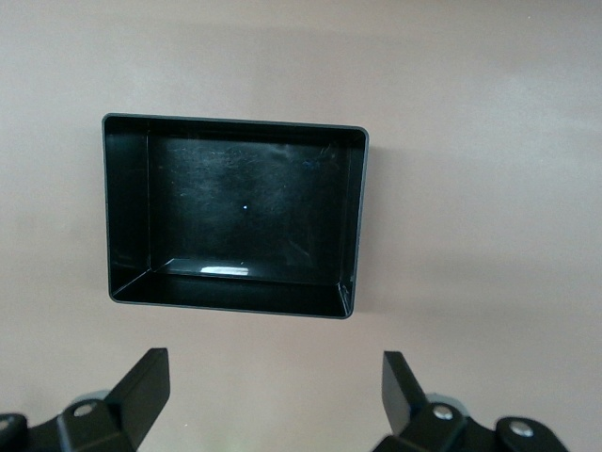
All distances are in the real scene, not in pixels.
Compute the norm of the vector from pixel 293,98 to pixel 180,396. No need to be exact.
516mm
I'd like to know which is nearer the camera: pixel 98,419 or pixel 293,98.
pixel 98,419
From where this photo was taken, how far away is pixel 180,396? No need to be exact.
610mm
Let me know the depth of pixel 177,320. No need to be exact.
587mm
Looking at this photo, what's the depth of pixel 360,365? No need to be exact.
587mm
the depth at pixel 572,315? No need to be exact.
557mm
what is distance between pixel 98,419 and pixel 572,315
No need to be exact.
661mm
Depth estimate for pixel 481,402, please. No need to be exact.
589mm
